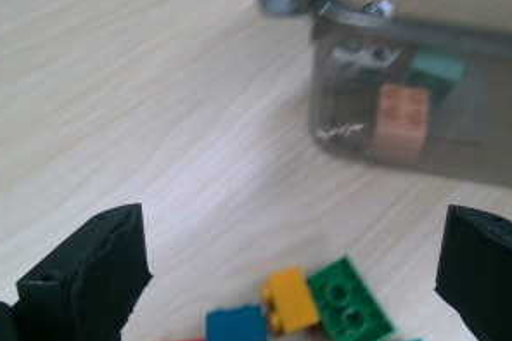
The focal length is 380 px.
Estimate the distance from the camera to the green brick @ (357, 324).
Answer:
205 millimetres
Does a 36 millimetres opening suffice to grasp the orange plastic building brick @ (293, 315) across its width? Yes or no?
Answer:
yes
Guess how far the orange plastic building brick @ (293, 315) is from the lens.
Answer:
195 millimetres
